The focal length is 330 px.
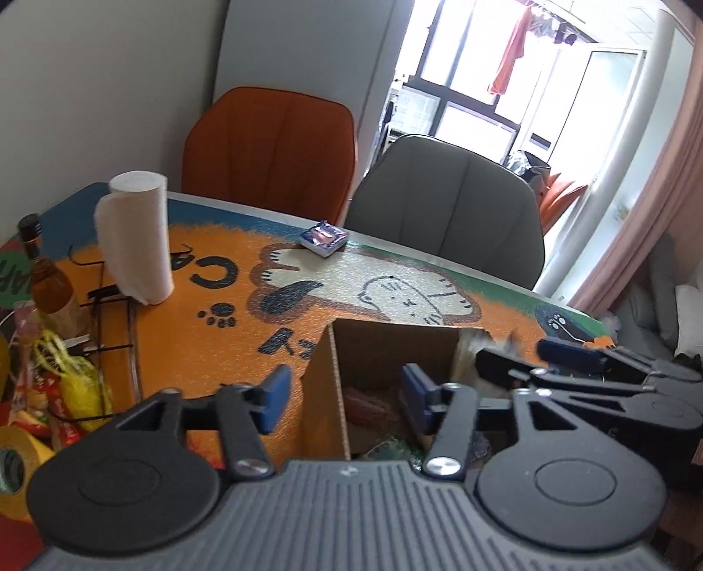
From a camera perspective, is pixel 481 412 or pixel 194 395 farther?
pixel 194 395

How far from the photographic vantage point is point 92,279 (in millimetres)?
323

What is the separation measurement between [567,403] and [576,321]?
0.588m

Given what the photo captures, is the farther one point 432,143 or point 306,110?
point 306,110

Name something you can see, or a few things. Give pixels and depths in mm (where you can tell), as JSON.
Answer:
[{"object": "red snack packet", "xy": [371, 406], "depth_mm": 282}, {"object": "paper towel roll", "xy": [134, 239], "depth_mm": 265}, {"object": "small blue packet", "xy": [324, 237], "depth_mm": 490}, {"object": "bottle", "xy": [45, 277]}, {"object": "open cardboard box", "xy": [334, 378], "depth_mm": 211}, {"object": "wire rack", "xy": [110, 316]}]

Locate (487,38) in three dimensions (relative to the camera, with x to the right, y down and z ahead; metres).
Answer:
(1.262, -2.342, 2.095)

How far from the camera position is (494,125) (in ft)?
8.693

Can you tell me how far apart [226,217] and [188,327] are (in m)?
0.236

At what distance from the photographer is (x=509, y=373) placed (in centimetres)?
15.8

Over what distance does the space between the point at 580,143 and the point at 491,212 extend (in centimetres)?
176.7

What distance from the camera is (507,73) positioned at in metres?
1.840

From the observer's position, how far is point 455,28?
210.5 centimetres

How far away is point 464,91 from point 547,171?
4.776 feet

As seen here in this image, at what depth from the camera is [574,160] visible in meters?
1.696

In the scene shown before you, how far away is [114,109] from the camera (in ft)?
1.615

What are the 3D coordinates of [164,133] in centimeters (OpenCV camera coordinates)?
(-50.0, -43.8, 70.6)

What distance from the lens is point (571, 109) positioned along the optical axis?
1.748m

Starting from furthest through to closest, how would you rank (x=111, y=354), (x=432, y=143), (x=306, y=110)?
(x=306, y=110) → (x=432, y=143) → (x=111, y=354)
